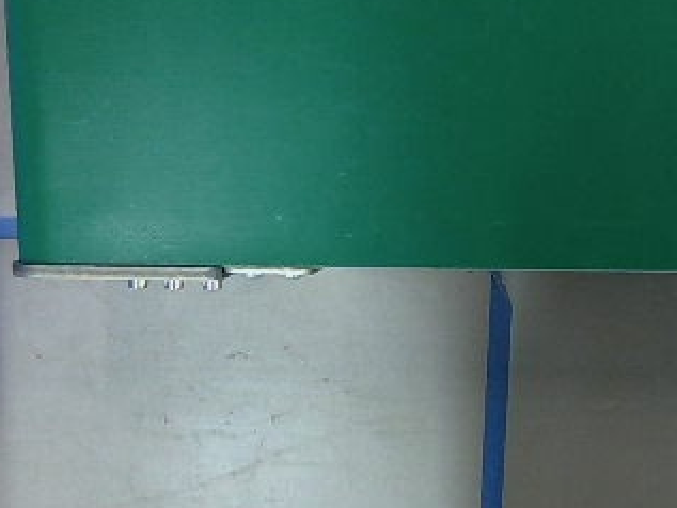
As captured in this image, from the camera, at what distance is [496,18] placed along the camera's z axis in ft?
1.198

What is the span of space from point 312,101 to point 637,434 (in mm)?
210

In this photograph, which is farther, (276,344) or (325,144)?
(276,344)

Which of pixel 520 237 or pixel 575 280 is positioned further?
pixel 575 280

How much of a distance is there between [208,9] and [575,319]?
0.202 metres

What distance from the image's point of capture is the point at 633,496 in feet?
1.443

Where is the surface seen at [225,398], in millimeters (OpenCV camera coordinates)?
(-52, 66, 457)

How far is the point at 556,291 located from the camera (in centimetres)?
43.7

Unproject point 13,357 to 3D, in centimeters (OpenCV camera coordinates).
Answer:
(-14.7, 4.8, 46.6)

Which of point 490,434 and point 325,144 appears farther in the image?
point 490,434

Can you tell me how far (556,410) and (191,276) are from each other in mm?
177

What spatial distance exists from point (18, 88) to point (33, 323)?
0.405 feet

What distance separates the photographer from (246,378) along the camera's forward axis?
1.494ft

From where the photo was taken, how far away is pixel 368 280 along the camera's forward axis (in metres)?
0.446

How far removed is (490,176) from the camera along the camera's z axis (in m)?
0.368

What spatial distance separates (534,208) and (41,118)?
18.6 centimetres

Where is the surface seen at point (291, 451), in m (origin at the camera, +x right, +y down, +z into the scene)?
(-0.022, 0.091, 0.456)

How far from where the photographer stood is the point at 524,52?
14.36 inches

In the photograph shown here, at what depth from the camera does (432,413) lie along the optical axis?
447mm

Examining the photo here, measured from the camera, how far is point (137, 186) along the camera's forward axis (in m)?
0.382

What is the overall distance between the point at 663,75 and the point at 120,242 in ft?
0.691
